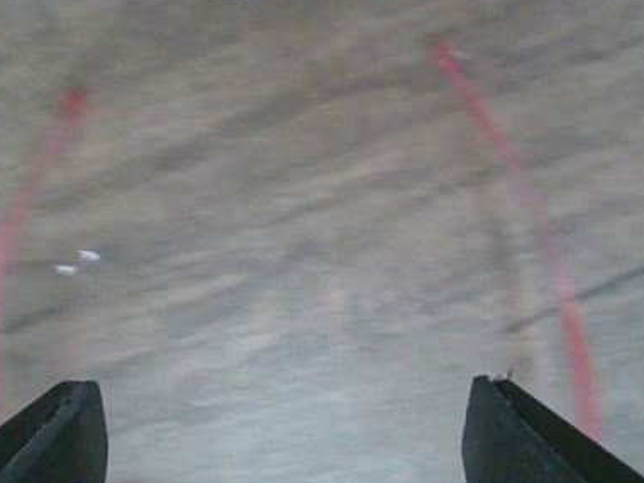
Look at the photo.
What depth would a depth sensor at the camera report for point x=122, y=451?
(a) 12.2 cm (b) 19.1 cm
(b)
Does point x=410, y=434 fall at a range of less than 12 cm from the camera?
(a) No (b) Yes
(a)
Point x=322, y=66 is how far from the camera?
(a) 16.6 cm (b) 8.2 cm (c) 33.7 cm (d) 4.1 cm
(a)
